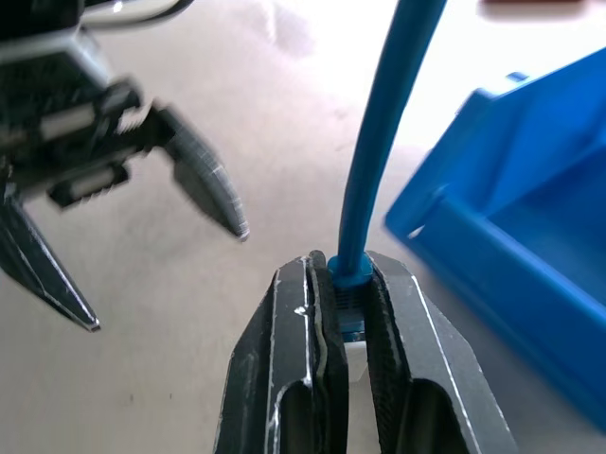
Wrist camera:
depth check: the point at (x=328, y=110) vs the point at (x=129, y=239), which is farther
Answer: the point at (x=328, y=110)
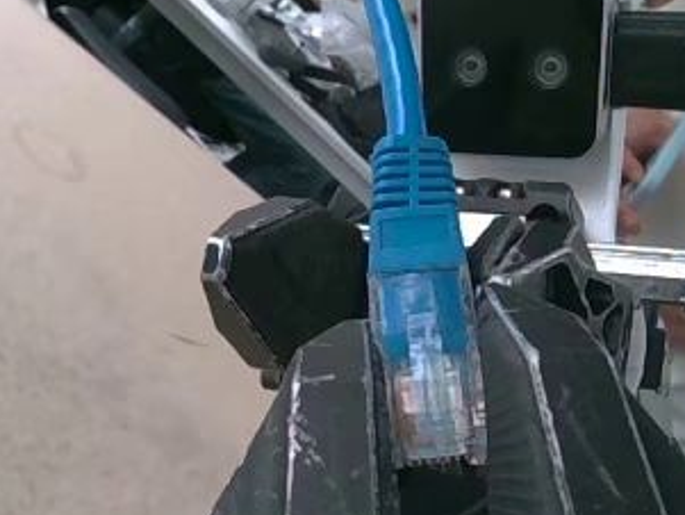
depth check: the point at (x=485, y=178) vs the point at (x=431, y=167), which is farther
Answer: the point at (x=485, y=178)
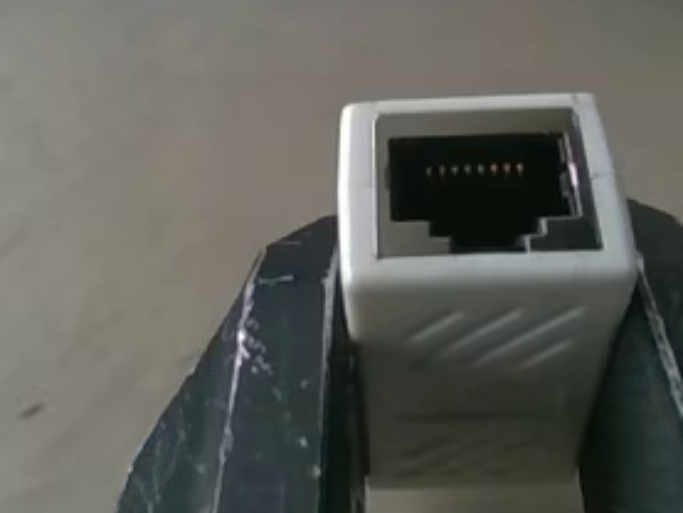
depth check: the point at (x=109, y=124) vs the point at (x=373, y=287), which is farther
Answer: the point at (x=109, y=124)
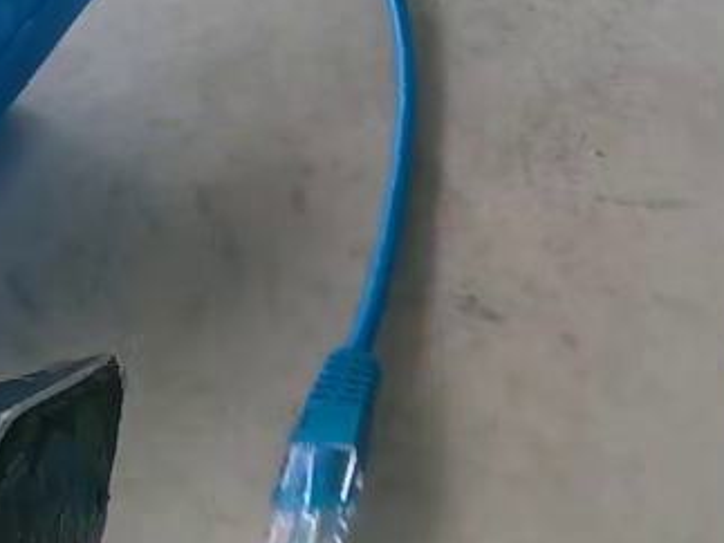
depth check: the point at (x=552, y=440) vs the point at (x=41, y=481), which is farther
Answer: the point at (x=552, y=440)
